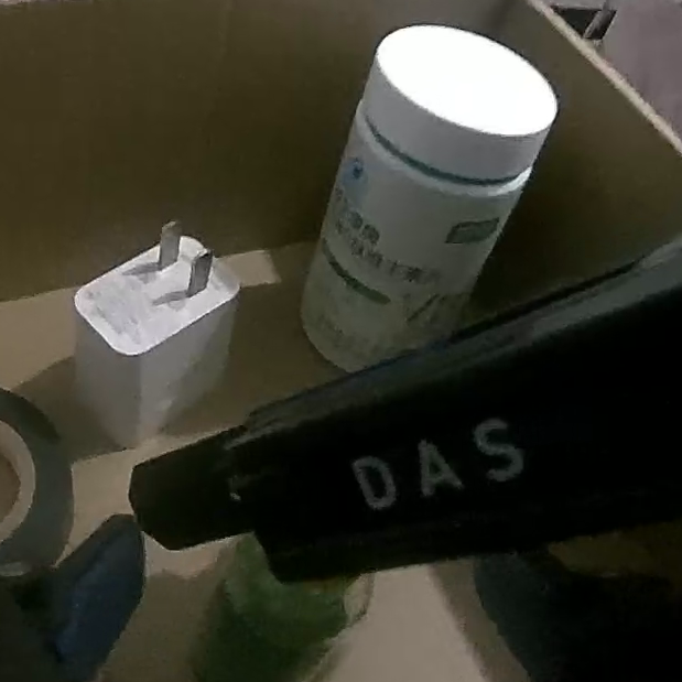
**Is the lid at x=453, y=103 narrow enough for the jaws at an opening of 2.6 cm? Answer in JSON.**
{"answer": false}

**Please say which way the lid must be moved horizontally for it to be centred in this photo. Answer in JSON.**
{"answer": "left"}

